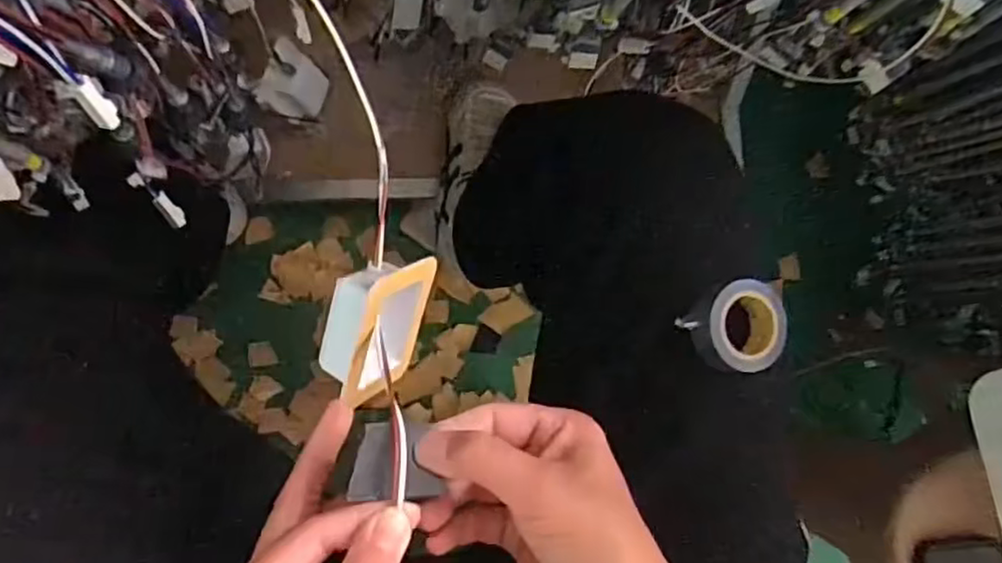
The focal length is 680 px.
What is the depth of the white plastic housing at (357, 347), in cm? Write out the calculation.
Edges: (391, 264), (352, 407)
Actual size ≈ 7.9 cm
Apparent size = √((391 - 352)² + (407 - 264)²) = 148 px
Depth = focal length × actual size / apparent size = 680 × 7.9 / 148 = 36.3 cm
